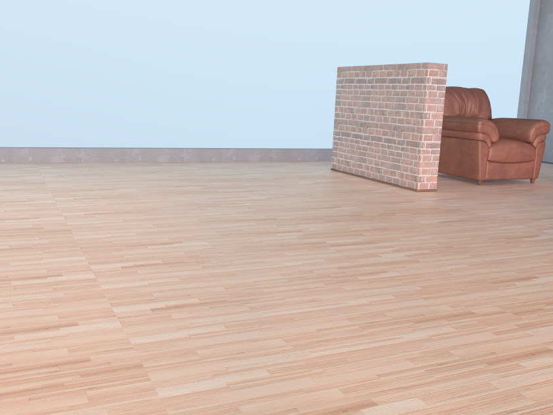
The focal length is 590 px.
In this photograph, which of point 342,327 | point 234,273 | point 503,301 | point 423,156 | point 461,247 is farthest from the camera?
point 423,156

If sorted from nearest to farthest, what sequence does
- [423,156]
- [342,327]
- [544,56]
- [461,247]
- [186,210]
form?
[342,327], [461,247], [186,210], [423,156], [544,56]

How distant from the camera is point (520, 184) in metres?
5.67

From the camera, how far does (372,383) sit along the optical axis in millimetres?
1553

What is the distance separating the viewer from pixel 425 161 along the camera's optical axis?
489cm

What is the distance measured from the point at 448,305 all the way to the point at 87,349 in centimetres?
127

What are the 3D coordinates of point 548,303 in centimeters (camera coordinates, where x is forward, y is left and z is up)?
(226, -104, -36)

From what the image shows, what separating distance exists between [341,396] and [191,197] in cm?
284

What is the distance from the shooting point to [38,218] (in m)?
3.29

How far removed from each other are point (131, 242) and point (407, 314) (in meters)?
1.42

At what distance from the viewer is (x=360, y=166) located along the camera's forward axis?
223 inches

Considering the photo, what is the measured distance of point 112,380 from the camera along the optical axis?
1.50 meters

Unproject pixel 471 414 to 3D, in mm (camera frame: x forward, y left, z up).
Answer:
(1420, -467, -495)

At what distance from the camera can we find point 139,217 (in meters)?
3.43

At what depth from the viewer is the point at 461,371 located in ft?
5.40

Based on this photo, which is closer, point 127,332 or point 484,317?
point 127,332

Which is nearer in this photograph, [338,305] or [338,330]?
[338,330]

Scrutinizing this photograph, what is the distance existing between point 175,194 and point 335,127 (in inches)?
92.2

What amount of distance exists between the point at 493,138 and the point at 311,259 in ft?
11.2

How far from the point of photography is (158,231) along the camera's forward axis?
3114 millimetres

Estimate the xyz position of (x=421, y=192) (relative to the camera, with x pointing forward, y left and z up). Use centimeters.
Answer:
(488, -120, 12)

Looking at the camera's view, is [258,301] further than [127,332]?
Yes

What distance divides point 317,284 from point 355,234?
3.12 ft
